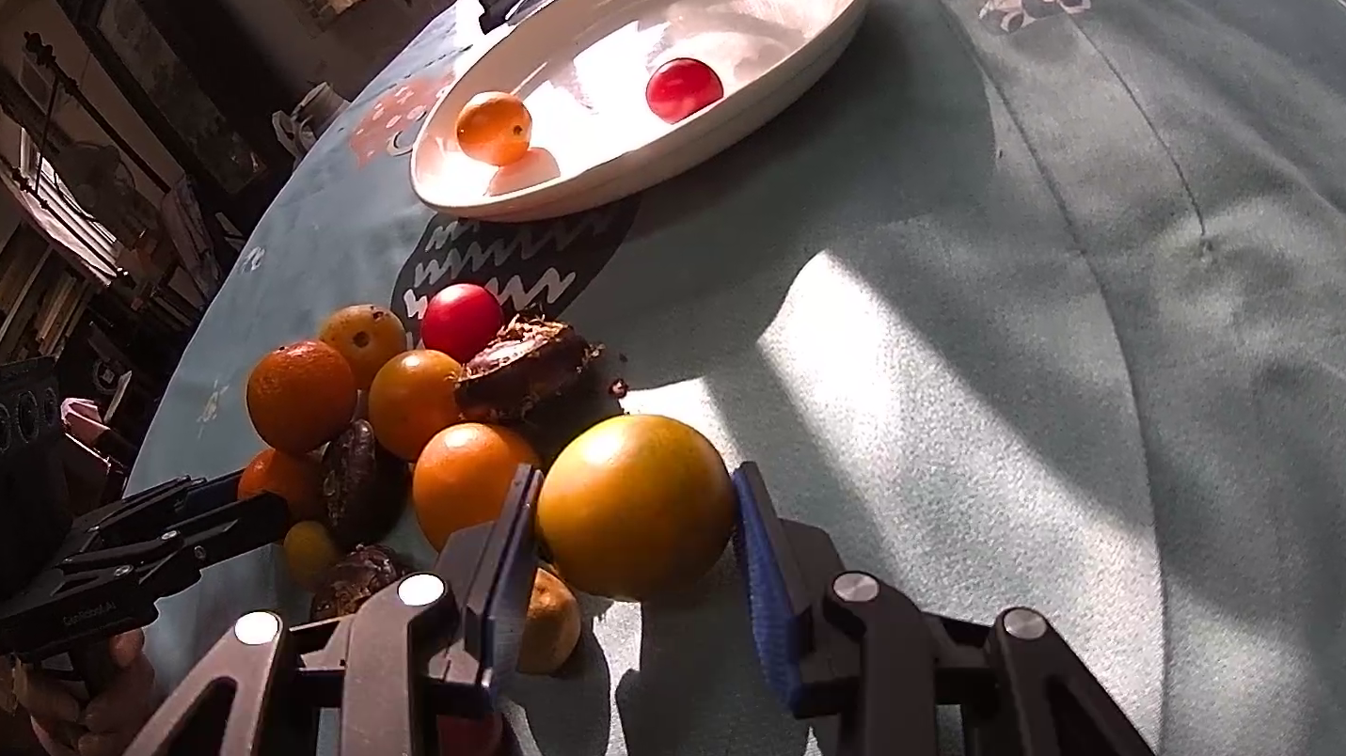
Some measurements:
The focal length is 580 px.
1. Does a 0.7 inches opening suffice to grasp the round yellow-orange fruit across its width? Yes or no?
no
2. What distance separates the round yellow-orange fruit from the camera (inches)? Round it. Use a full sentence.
In camera coordinates, the round yellow-orange fruit has a depth of 4 inches.
